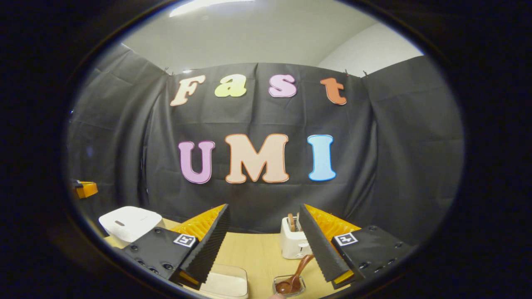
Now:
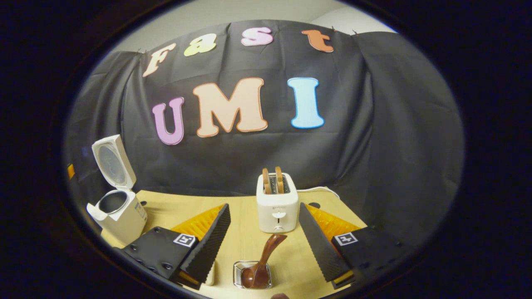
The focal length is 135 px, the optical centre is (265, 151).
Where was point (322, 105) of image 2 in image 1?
[335, 159]
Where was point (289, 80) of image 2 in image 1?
[309, 137]
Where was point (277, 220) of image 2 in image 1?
[300, 249]
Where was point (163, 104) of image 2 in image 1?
[191, 143]
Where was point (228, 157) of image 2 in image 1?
[252, 201]
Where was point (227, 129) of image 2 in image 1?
[254, 179]
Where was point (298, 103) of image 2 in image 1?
[315, 159]
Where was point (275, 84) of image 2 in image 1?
[297, 140]
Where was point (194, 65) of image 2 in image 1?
[225, 109]
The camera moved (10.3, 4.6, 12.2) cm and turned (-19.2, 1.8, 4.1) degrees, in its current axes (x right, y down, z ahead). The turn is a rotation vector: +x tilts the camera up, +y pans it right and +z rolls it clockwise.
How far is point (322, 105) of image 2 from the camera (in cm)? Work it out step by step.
In image 1: (335, 159)
Lens distortion: too large to triangulate
Depth: about 60.0 cm
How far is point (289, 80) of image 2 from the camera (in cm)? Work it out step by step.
In image 1: (309, 137)
Lens distortion: too large to triangulate
Depth: about 58.1 cm
